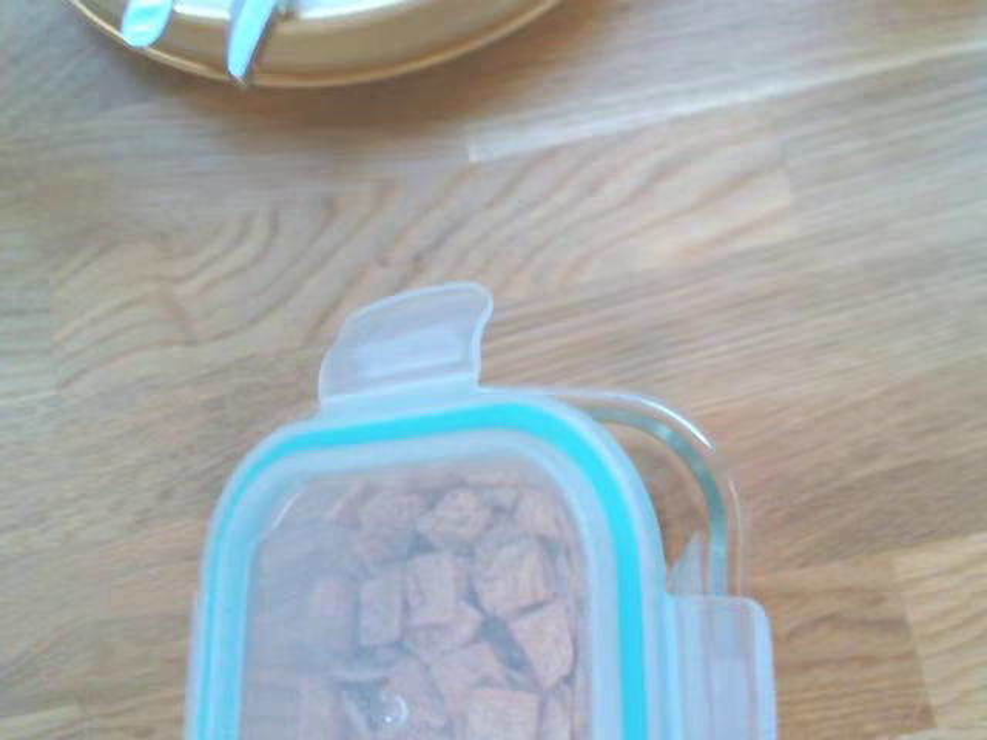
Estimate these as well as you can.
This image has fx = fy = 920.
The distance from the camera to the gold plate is 11.3 in.
